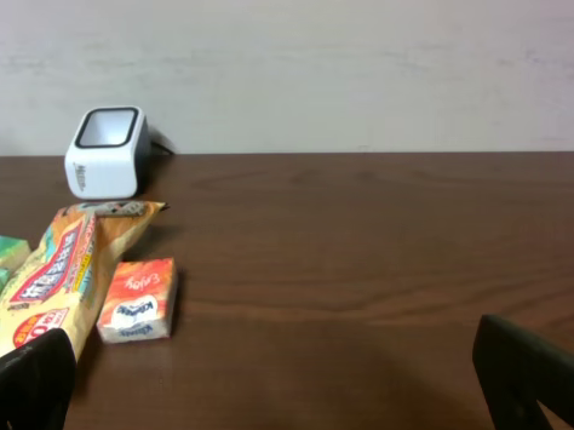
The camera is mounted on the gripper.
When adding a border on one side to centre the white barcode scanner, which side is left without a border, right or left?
Right
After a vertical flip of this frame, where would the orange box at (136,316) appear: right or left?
Left
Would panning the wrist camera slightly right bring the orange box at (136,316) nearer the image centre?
No
